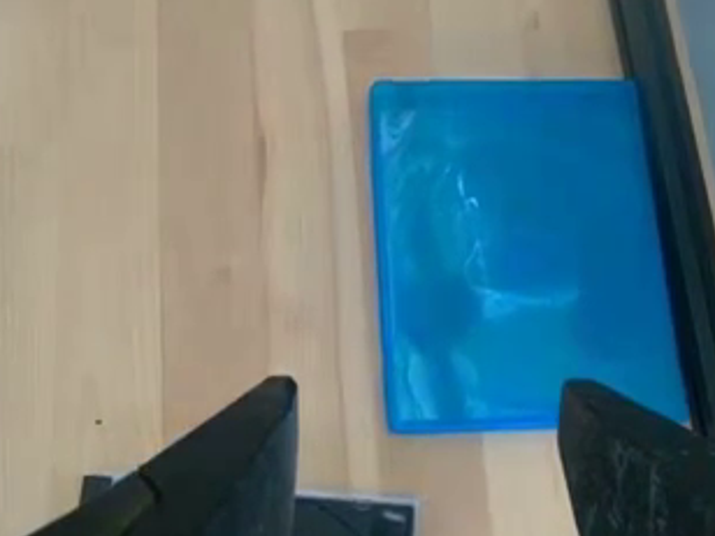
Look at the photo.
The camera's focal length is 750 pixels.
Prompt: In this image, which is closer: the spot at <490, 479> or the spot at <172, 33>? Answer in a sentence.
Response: It's the spot at <490, 479>.

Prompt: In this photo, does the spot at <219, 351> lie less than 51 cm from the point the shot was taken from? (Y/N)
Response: Y.

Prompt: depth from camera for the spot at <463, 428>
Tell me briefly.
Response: Maybe 33.4 cm.

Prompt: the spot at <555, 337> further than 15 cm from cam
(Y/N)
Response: Y.

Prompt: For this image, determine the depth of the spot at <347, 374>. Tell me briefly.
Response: Approximately 34.3 cm.

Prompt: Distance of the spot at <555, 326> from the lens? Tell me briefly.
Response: About 35.0 cm from the camera.

